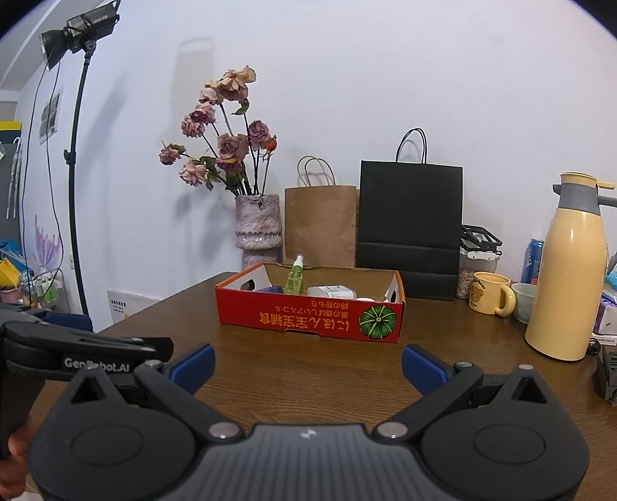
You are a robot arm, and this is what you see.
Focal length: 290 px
<question>What's the camera's distance to the spot at pixel column 445, row 249? Answer in centimeters. Just the number.</question>
<answer>62.7</answer>
<question>Distance of the spot at pixel column 314, row 36 relative to the spot at pixel column 304, row 433? Answer in centimeters. Just the number.</question>
<answer>100.1</answer>
<question>The spot at pixel column 304, row 433: more than 2.3 cm from the lens or not?</question>
<answer>Yes.</answer>
<question>How far does the camera sit from the spot at pixel column 314, row 36? Answer in centimeters. Just the number.</question>
<answer>66.3</answer>
<question>What's the distance between the spot at pixel column 223, row 326 and the spot at pixel column 255, row 361? Answer in centimeters. Just the number.</question>
<answer>14.3</answer>
<question>What's the distance from my viewpoint to the spot at pixel column 448, row 315? Answer in centimeters. Just the number.</question>
<answer>56.0</answer>
<question>Estimate the camera's range to the spot at pixel column 462, row 335. Answer in centimeters. Just the number.</question>
<answer>46.3</answer>
<question>Compare the spot at pixel column 255, row 361 with the spot at pixel column 223, row 326: which one is closer to the camera?</question>
<answer>spot at pixel column 255, row 361</answer>
